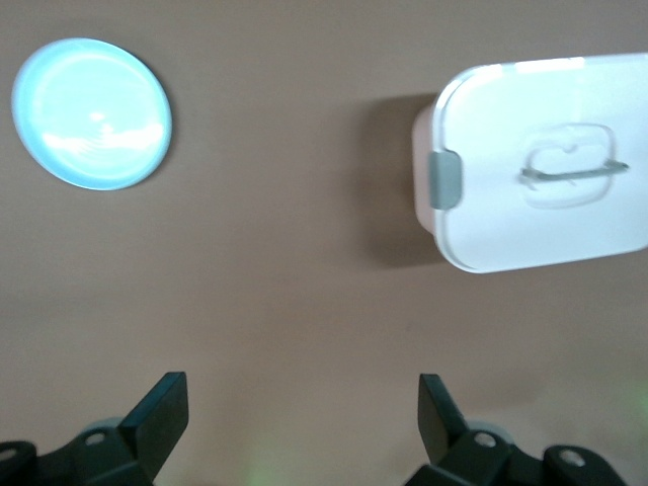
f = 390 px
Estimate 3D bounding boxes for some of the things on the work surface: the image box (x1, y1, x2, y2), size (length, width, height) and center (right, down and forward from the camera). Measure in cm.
light blue plate: [12, 38, 172, 190]; [18.4, 18.1, 1.6]; [-29.7, -16.4, 51.3] cm

